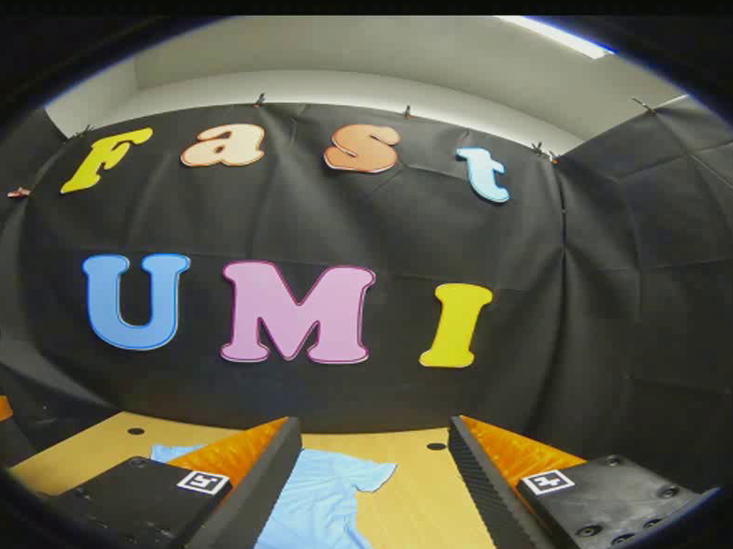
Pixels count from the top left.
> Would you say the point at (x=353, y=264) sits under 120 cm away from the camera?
Yep.
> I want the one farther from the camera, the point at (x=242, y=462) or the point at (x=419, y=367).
The point at (x=419, y=367).
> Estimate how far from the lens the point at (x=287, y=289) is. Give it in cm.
~66.7 cm.
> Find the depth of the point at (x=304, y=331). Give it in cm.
~67.5 cm.
